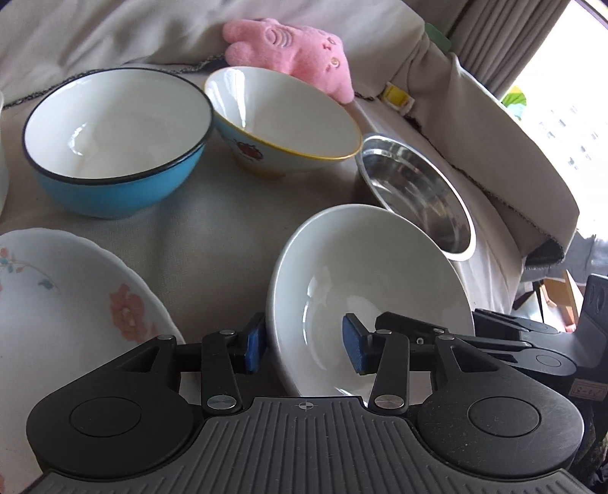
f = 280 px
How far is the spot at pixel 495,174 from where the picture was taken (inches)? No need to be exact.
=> approximately 21 inches
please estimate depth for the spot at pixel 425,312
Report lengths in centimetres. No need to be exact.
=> approximately 19 centimetres
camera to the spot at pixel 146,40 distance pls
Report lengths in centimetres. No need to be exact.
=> approximately 26 centimetres
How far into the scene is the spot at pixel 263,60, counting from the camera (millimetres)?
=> approximately 343 millimetres
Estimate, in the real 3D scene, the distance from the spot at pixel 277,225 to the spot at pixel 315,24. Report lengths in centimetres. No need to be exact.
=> approximately 44 centimetres
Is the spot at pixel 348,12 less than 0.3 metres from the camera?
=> nope
